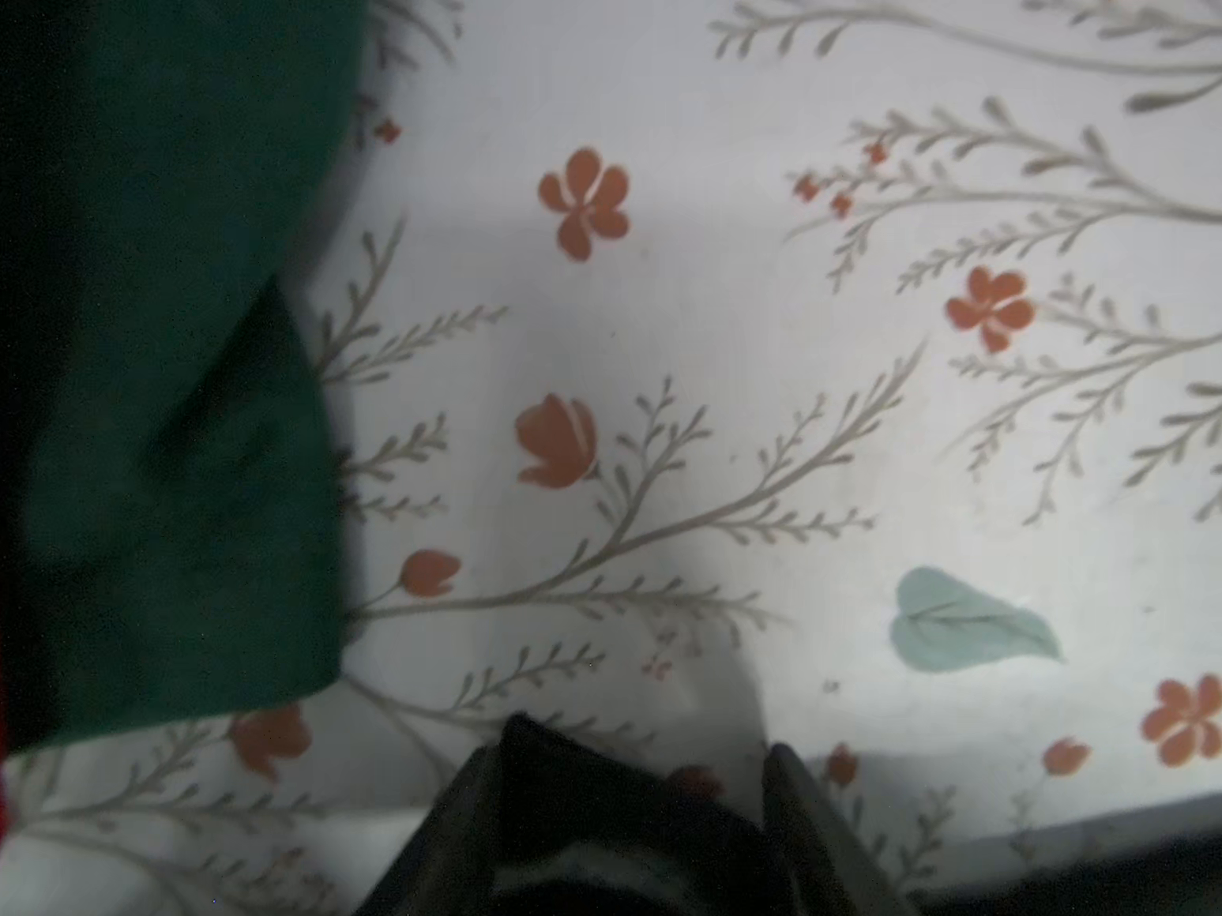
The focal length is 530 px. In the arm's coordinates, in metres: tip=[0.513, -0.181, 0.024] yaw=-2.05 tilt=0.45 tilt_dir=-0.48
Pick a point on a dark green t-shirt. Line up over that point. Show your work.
Dark green t-shirt: at (182, 369)
Spot straight below the gripper: (624, 766)
Offset right in the image ≈ -0.062 m
Offset up in the image ≈ 0.065 m
Image right, in the arm's axes = (cos(yaw), sin(yaw)) = (cos(-2.05), sin(-2.05)) = (-0.461, -0.887)
Image up, in the arm's axes = (-sin(yaw), cos(yaw)) = (0.887, -0.461)
Move = offset right × image right + offset up × image up = -0.062 × (-0.461, -0.887) + 0.065 × (0.887, -0.461) = (0.086, 0.025) m
Goal = tip + move = (0.513, -0.181) + (0.086, 0.025) = (0.599, -0.156) m
Distance to move = √(0.086² + 0.025²) = 0.090 m
Lined up before the move (within 0.02 m)? 0.090 ≥ 0.02, so no
